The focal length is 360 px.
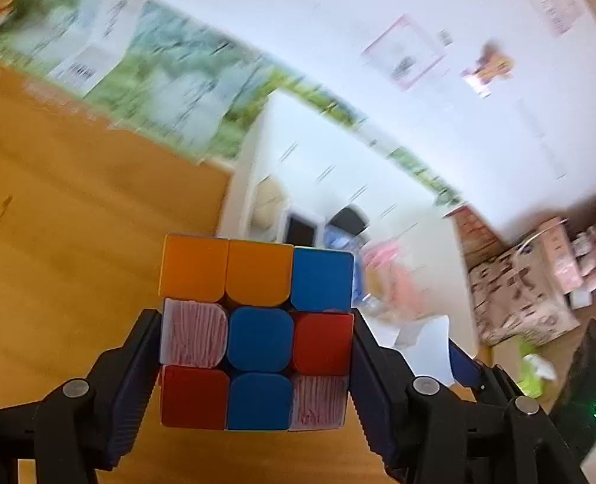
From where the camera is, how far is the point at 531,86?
1.185ft

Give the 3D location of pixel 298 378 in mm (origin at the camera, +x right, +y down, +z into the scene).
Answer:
(1, 37, 94)

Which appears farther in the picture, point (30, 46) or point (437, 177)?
point (437, 177)

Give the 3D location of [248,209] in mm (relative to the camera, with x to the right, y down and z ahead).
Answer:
(-36, -24, 265)

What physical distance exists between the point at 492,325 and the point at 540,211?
21.0 cm

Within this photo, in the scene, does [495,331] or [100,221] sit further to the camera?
[495,331]

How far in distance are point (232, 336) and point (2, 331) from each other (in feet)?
0.70

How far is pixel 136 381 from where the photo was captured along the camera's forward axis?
0.254ft

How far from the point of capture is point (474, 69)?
0.36 meters

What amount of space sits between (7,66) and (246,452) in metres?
0.46

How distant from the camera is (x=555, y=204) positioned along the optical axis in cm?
50.5

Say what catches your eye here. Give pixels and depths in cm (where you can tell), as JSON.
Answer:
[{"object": "bin", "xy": [263, 178]}, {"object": "puzzle cube", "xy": [256, 331], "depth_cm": 9.2}, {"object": "patterned bag", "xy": [523, 294], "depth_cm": 51.1}, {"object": "green printed mat", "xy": [159, 78], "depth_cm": 39.5}]

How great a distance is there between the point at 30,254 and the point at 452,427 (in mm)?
286

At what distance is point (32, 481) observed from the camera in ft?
0.49

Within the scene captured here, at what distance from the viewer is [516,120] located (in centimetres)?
40.4

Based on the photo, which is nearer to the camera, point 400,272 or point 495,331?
point 400,272

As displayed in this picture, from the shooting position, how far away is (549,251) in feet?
1.61

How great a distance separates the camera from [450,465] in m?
0.05
